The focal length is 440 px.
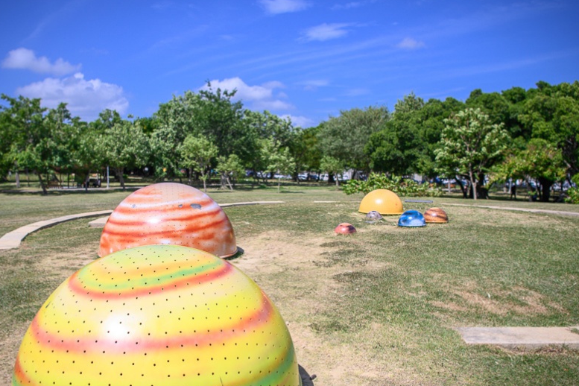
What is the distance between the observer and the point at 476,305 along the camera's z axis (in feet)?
23.8

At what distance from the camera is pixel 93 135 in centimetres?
4904

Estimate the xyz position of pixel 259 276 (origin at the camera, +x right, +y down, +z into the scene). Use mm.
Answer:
(-604, 1689, 8853)

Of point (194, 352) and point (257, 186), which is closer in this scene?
point (194, 352)

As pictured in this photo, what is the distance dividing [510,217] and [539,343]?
13701 millimetres

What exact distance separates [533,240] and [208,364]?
12436 mm

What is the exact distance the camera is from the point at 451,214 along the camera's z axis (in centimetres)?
1857

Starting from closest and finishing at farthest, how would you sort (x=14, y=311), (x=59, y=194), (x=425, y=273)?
(x=14, y=311) < (x=425, y=273) < (x=59, y=194)

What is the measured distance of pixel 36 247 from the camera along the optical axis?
11862 mm

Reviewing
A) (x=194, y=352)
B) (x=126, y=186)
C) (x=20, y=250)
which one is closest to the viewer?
(x=194, y=352)

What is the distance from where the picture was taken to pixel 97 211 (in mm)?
20718

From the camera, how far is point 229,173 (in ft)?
158

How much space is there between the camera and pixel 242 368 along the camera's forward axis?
10.8ft

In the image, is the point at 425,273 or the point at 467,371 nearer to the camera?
the point at 467,371

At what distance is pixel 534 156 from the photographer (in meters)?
30.0

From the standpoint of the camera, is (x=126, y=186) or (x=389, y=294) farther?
(x=126, y=186)

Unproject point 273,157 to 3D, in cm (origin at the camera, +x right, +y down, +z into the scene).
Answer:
(-195, -408, 5198)

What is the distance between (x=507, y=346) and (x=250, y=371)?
12.1 ft

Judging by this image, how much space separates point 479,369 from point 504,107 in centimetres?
3626

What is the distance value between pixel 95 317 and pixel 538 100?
3838 centimetres

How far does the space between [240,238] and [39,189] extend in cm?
4291

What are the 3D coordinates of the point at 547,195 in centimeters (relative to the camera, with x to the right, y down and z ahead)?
(1860, 23, 3312)

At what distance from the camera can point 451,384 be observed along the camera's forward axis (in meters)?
4.61
